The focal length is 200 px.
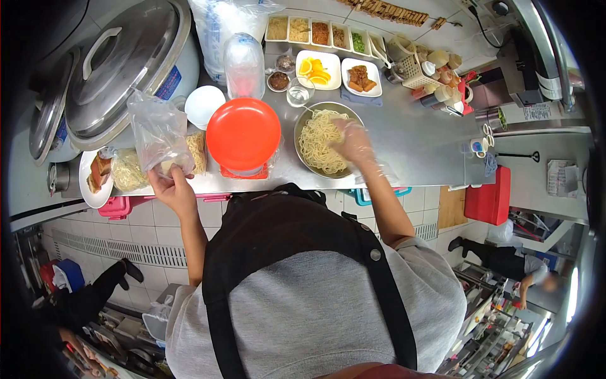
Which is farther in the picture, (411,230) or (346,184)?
(346,184)

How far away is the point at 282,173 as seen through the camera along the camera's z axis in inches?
22.86

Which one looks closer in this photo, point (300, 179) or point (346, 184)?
point (300, 179)

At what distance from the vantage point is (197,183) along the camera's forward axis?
1.751 ft

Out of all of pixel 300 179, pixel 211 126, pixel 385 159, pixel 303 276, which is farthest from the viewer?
pixel 385 159

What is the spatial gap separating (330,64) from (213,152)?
473 millimetres

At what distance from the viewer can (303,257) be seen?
0.759 feet

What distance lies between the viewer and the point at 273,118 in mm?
405

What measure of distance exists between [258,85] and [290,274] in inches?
15.14

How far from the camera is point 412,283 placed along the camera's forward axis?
18.3 centimetres

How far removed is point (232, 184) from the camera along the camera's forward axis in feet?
1.858

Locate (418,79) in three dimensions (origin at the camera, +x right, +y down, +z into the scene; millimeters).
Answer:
(430, -423, 567)

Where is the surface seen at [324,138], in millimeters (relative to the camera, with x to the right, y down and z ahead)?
(47, -140, 522)

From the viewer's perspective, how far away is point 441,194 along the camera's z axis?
1.726 metres

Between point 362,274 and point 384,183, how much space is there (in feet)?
0.793

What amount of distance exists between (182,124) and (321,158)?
37.8cm

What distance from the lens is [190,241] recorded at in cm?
30.4

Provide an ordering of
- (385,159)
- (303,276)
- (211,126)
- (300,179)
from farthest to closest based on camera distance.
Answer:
(385,159)
(300,179)
(211,126)
(303,276)

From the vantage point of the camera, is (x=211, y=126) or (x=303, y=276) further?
(x=211, y=126)

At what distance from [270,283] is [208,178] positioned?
0.468 m

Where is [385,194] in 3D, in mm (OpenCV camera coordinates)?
(166, 11, 389)

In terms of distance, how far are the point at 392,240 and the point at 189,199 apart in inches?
16.66

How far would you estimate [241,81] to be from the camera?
322 millimetres
